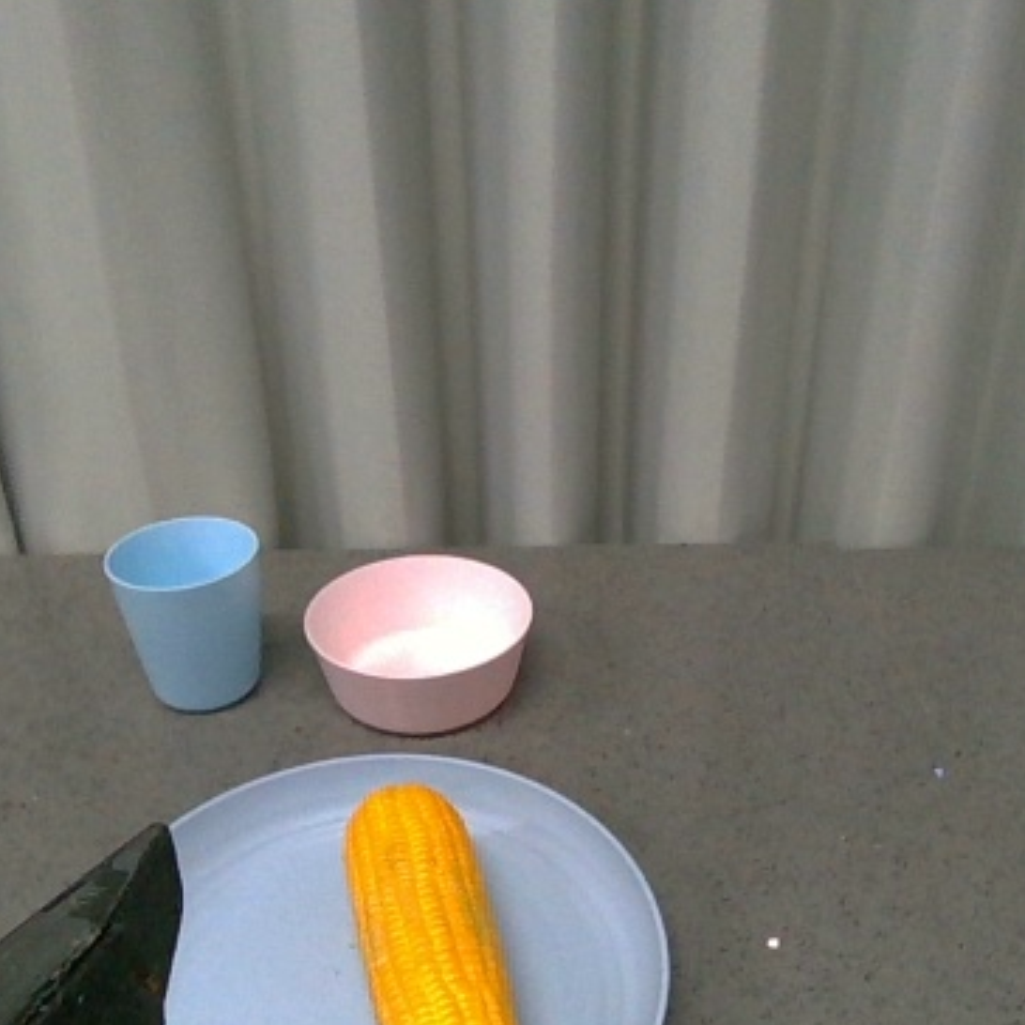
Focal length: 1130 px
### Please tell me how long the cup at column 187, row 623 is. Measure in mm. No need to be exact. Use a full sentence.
In the real world, the longest dimension of the cup at column 187, row 623 is about 104 millimetres.

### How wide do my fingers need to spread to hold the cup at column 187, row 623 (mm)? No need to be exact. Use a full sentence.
The span of the cup at column 187, row 623 from edge to edge is 68 millimetres.

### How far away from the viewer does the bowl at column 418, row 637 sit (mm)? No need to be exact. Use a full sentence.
The bowl at column 418, row 637 appears at a camera distance of 639 millimetres.

